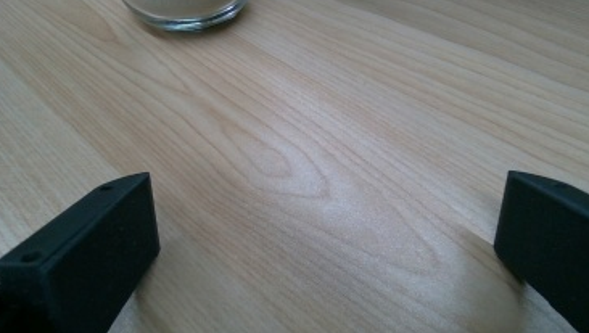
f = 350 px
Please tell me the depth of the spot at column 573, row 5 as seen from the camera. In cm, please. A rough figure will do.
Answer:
Maybe 11 cm.
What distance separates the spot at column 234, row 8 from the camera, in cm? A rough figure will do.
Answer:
I'd estimate 9 cm.
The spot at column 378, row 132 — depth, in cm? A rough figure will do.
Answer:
The depth is 8 cm.
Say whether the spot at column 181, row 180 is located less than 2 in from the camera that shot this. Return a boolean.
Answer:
false
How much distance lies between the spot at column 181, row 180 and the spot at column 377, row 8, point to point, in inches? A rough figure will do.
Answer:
That's roughly 3 in.
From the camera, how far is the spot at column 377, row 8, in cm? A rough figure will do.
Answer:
I'd estimate 10 cm.
